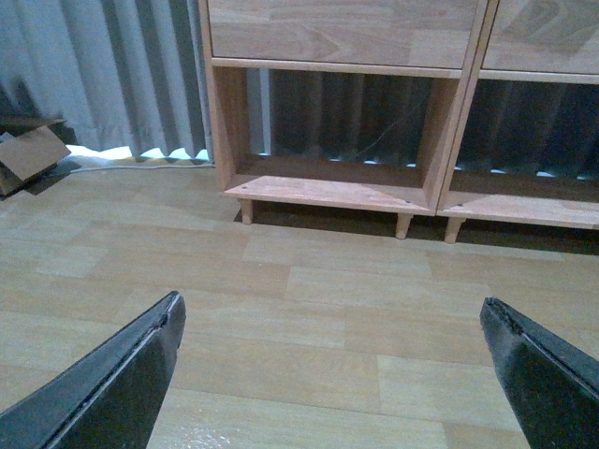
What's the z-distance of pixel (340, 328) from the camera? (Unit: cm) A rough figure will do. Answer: About 80 cm
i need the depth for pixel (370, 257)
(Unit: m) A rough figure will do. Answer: About 1.00 m
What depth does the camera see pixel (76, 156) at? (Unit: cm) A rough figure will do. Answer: About 148 cm
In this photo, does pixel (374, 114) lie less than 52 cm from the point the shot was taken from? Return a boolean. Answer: False
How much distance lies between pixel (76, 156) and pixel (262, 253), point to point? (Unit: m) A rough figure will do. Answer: About 0.99 m
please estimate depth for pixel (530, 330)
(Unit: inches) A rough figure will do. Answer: About 3 in
